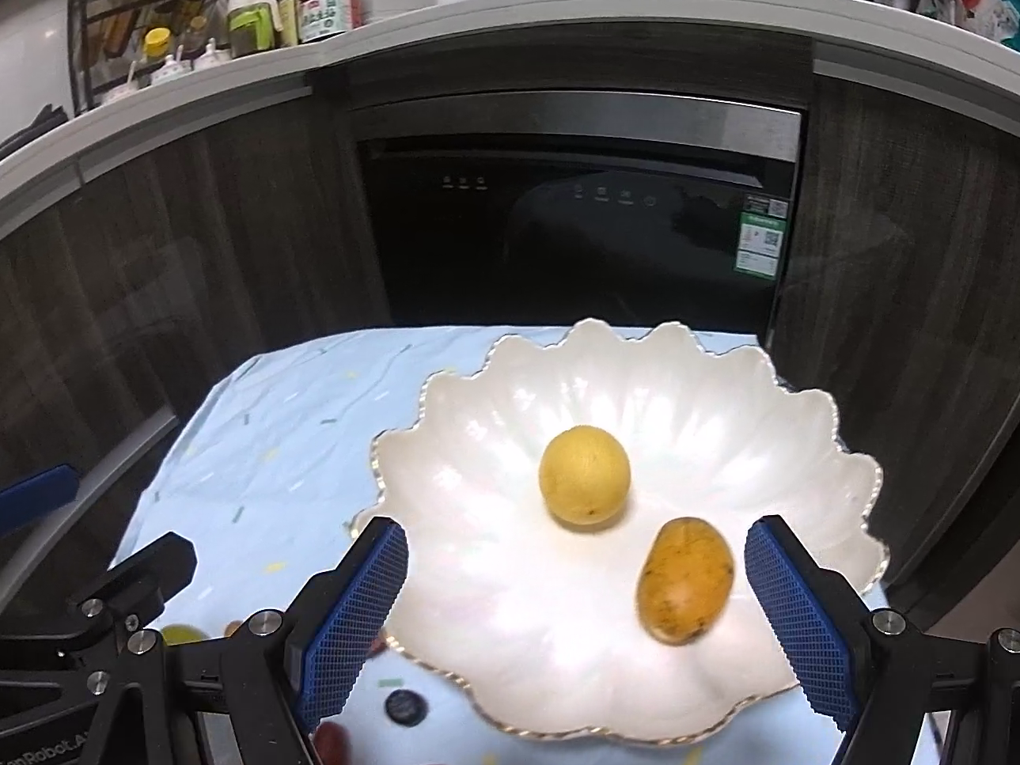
Prompt: I'm wondering whether the yellow round fruit at (583, 475) is less wide than 8.3 centimetres.
(A) No
(B) Yes
Response: (B) Yes

Prompt: What's the spatial distance between the yellow round fruit at (583, 475) and the white scalloped bowl at (517, 607)?
(A) 8.2 centimetres
(B) 5.1 centimetres
(C) 1.9 centimetres
(D) 3.1 centimetres
Response: (A) 8.2 centimetres

Prompt: Let me know the depth of the yellow round fruit at (583, 475).
(A) 5.7 centimetres
(B) 56.3 centimetres
(C) 26.3 centimetres
(D) 12.3 centimetres
Response: (C) 26.3 centimetres

